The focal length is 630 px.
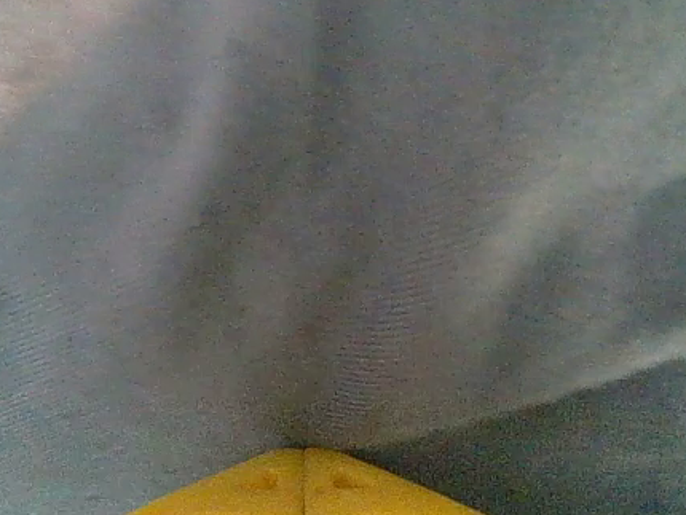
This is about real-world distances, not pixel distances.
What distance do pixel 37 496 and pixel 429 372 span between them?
0.080 meters

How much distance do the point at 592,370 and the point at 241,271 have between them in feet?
0.177

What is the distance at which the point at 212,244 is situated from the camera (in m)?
0.097

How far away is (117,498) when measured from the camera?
4.46 inches

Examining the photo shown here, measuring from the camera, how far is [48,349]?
10.8 centimetres

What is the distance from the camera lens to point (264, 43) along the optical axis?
8.8cm

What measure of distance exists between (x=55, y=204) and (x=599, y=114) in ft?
0.274

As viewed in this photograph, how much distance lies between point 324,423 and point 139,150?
0.052m

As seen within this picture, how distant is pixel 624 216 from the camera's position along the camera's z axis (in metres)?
0.085

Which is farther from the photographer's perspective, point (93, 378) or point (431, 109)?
point (93, 378)

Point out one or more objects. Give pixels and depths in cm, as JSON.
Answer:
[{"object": "cloth", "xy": [398, 187], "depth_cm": 9.0}]

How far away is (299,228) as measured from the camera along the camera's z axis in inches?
3.69

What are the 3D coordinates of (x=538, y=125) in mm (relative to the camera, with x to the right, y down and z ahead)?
(26, -18, 84)

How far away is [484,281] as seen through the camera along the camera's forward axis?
0.091m

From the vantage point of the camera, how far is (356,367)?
98 millimetres

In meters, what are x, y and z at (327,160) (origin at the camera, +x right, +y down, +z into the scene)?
(-0.002, -0.014, 0.090)
